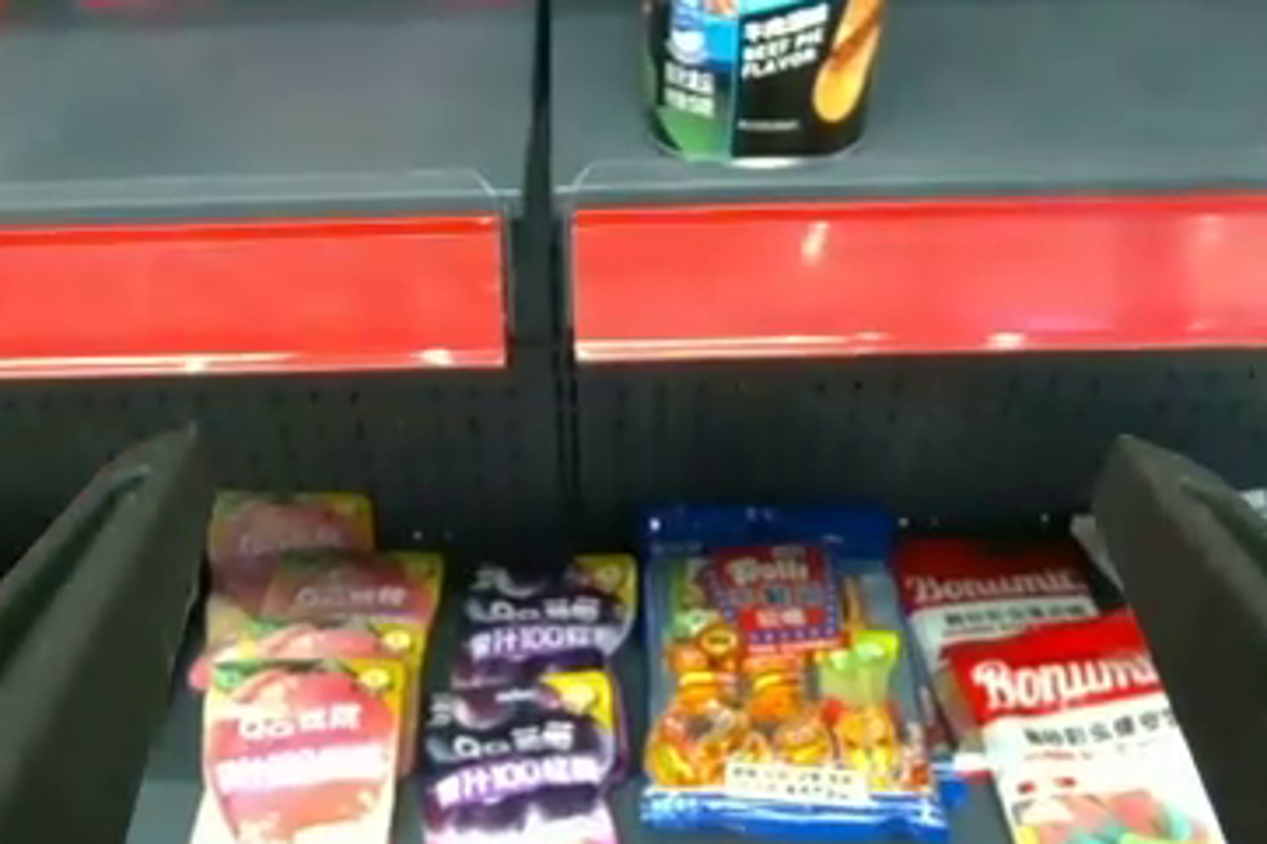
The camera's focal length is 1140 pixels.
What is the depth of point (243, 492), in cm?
75.5
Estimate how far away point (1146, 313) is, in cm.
30.6
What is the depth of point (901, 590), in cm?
73.1
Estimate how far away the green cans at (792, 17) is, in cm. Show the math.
Physical size ≈ 6.2 cm
Edges: (649, 17), (883, 17)
Apparent size = 883 - 649 = 234 px
Distance from the camera = focal length × physical size / apparent size = 1140 × 6.2 / 234 = 30.2 cm
